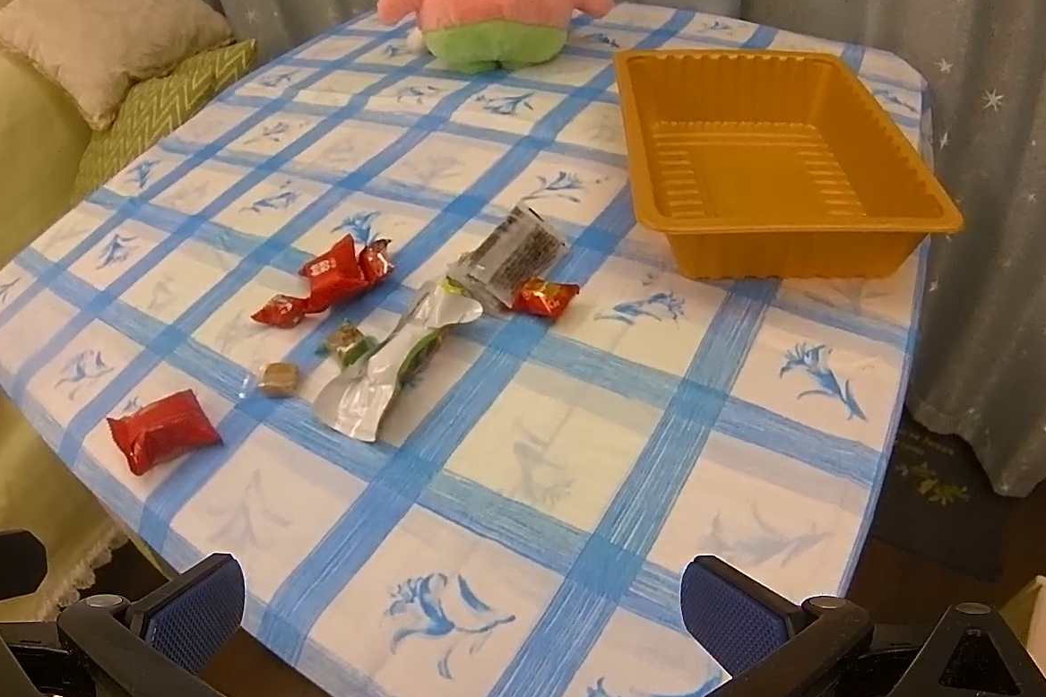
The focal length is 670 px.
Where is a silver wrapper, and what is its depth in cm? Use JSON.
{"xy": [393, 368], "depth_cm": 38.6}
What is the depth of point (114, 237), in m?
0.600
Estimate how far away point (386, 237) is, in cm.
51.1
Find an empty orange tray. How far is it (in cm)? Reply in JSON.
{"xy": [777, 162], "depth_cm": 49.4}
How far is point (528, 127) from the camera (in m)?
0.591
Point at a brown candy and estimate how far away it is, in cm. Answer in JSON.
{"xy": [277, 378], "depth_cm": 41.0}
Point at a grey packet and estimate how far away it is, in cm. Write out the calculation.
Location: (517, 247)
Endpoints: (484, 240), (527, 282)
Apparent size = sqrt((527 - 484)^2 + (282 - 240)^2) = 60 px
Real size: about 3.9 cm
Distance from the camera = focal length * real size / apparent size = 670 * 3.9 / 60 = 43.5 cm
